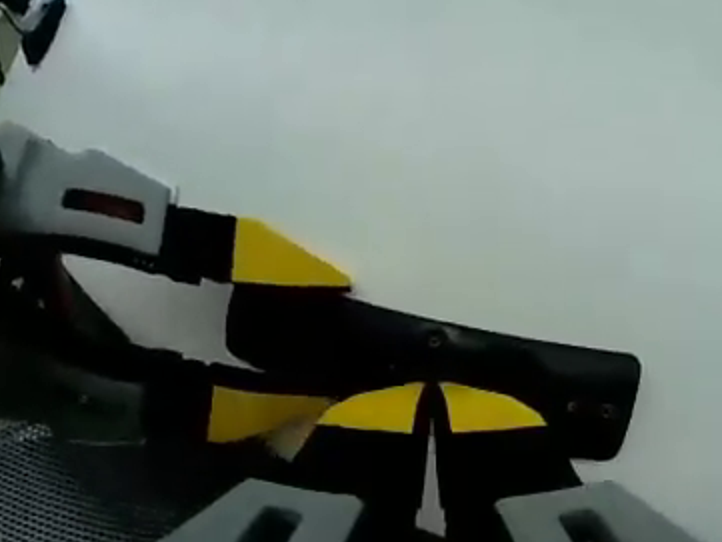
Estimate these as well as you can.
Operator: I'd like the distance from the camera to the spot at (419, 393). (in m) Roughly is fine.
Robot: 0.11 meters
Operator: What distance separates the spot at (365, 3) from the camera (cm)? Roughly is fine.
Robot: 17 centimeters
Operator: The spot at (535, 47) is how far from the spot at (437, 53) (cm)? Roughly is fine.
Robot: 4 centimeters
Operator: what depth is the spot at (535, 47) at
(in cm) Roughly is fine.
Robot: 14 centimeters
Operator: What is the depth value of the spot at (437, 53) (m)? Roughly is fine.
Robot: 0.15 meters
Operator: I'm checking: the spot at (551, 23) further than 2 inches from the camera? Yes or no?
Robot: Yes
